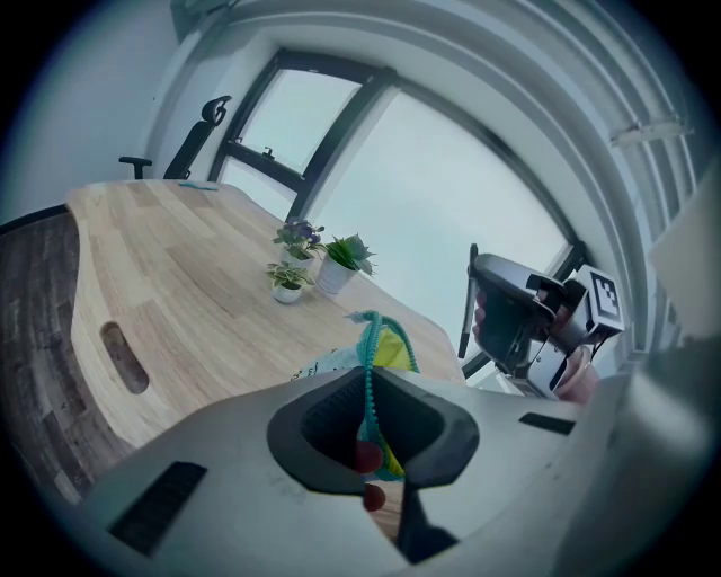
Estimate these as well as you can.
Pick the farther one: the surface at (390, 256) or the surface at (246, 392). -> The surface at (390, 256).
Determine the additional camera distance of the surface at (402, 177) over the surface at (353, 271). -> 17.2 in.
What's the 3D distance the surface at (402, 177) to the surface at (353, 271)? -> 30.4 in.
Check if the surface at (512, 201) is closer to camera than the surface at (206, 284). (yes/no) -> No.
